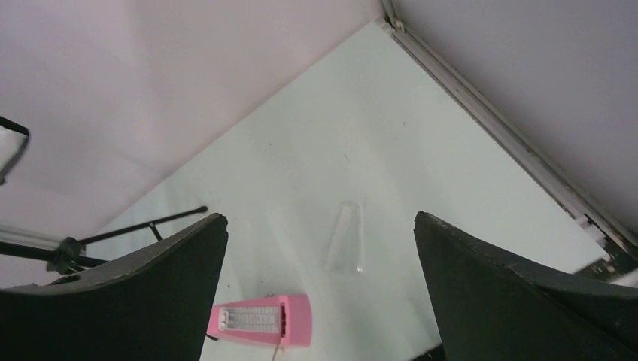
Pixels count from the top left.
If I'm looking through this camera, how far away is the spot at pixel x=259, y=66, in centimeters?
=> 82.1 centimeters
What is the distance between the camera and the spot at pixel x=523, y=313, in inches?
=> 2.8 inches
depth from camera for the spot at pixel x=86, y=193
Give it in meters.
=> 0.913 meters
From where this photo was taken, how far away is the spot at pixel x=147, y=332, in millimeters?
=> 82 millimeters
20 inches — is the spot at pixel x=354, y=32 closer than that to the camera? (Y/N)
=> N
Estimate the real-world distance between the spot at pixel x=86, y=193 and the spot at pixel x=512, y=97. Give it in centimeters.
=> 107.6 centimeters
